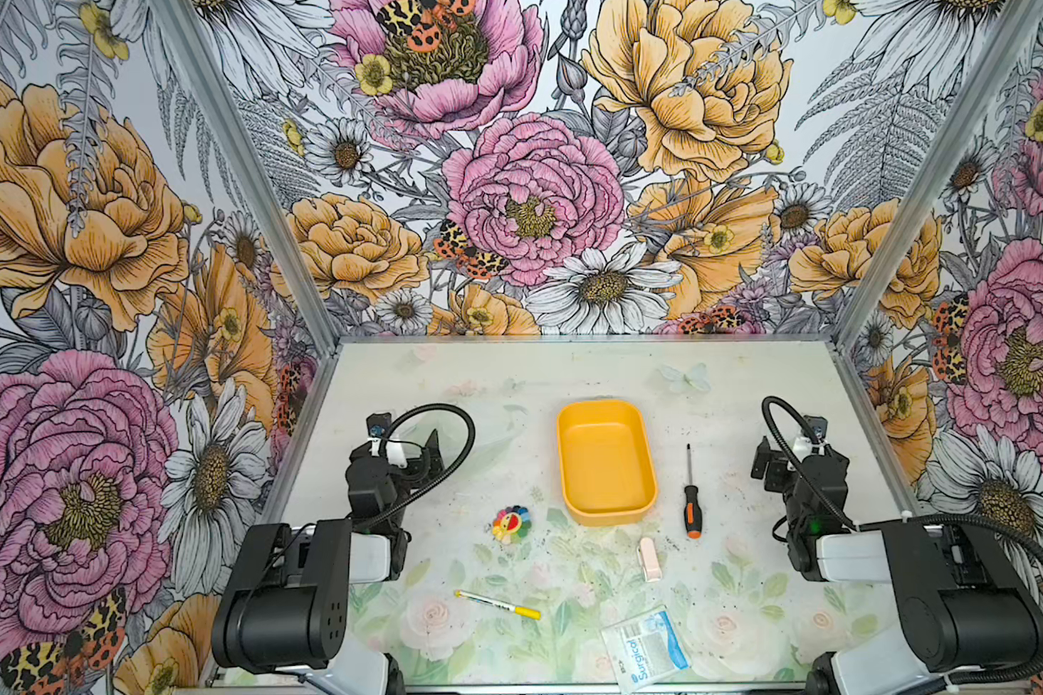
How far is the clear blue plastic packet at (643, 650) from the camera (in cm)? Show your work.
Actual size ≈ 11.0 cm
Opposite edges: (609, 662), (677, 637)
Size in pixels = √((677 − 609)² + (662 − 637)²) = 72 px
Focal length ≈ 540 px
Depth = focal length × actual size ÷ size in pixels = 540 × 11.0 ÷ 72 = 82.5 cm
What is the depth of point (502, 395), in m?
1.141
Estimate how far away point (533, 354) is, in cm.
121.5
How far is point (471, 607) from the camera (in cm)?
86.0
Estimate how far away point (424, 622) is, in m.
0.844
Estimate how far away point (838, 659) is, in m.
0.657
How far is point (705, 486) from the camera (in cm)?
99.3
